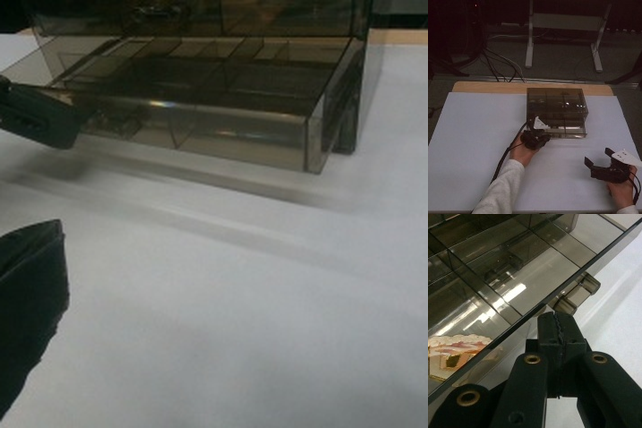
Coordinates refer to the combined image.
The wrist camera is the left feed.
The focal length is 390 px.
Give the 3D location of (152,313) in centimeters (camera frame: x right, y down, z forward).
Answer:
(-2.8, 4.5, 17.7)

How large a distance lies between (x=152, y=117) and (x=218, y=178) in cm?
6.1

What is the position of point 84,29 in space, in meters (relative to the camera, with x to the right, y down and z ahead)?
(-0.088, -0.126, 0.264)

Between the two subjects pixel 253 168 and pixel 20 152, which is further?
pixel 20 152

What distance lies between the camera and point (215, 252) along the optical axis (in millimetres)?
198

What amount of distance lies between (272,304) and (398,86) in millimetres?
218

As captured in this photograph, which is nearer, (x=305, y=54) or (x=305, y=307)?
(x=305, y=307)

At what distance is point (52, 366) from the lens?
0.538ft

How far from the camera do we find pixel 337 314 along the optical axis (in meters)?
0.163

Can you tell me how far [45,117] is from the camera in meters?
0.214

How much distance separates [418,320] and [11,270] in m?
0.151

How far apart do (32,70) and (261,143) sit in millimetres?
196

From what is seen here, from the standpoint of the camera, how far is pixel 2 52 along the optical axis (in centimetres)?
50.9

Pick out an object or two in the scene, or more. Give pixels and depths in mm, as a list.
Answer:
- box [212,54]: 237 mm

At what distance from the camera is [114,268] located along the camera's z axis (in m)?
0.200

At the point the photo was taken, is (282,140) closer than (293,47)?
Yes

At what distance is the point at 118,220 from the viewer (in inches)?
8.95

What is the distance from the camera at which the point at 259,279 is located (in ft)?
0.596
